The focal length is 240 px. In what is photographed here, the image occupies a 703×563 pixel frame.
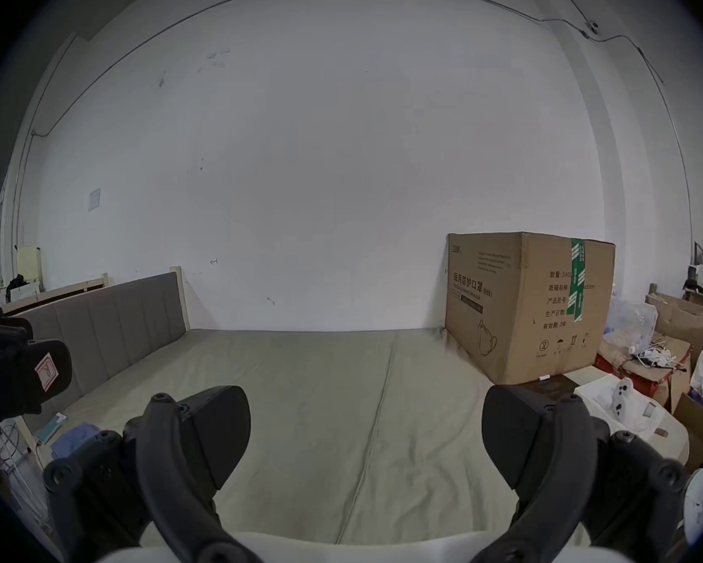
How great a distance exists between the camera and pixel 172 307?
42.25 inches

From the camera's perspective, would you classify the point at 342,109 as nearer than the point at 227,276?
Yes

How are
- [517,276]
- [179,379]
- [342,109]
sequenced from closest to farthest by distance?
1. [517,276]
2. [179,379]
3. [342,109]

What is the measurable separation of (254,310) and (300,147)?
2.888ft

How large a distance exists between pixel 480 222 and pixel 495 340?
2.282ft

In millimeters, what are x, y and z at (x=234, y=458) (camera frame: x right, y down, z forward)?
(-47, 68, 68)

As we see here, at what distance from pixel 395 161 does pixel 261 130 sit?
737 mm

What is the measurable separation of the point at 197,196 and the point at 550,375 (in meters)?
1.846

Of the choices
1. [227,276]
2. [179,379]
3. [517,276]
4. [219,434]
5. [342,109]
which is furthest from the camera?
[227,276]

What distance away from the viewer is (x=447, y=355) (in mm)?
875

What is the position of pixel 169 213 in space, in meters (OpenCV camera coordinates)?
(-1.107, -0.408, 1.125)

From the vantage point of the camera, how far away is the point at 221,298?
1206mm

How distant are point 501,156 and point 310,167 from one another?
105.2 cm

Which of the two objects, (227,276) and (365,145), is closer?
(365,145)

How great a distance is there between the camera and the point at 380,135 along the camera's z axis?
1042 mm

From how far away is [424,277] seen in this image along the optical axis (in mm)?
1170

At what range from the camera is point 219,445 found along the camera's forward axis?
0.063 m

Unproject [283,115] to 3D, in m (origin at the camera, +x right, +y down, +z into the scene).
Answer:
(-0.370, -0.875, 1.030)

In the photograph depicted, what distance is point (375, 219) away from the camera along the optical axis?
1.125 meters

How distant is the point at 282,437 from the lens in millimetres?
483

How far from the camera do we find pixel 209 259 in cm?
117.1

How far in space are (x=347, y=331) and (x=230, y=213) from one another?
2.885 ft
